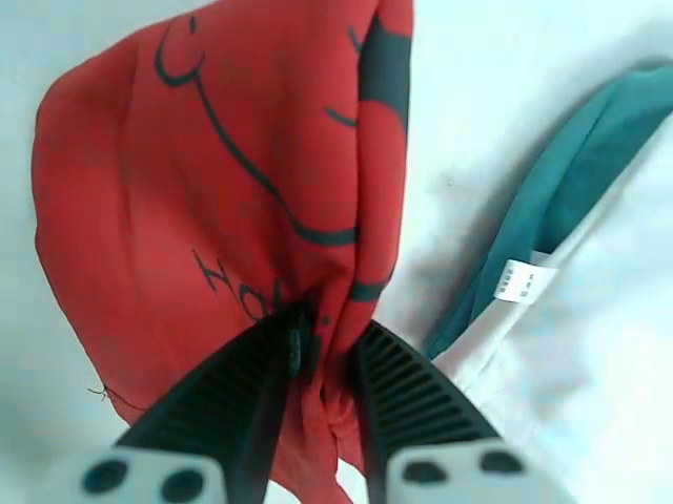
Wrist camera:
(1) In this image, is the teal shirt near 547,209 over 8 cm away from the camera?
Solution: Yes
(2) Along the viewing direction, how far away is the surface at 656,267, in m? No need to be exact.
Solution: 0.14 m
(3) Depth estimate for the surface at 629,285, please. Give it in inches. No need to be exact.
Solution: 6 in
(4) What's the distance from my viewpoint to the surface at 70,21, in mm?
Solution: 164 mm
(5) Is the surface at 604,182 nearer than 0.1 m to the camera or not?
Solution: No
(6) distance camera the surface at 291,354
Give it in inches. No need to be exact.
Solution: 5 in
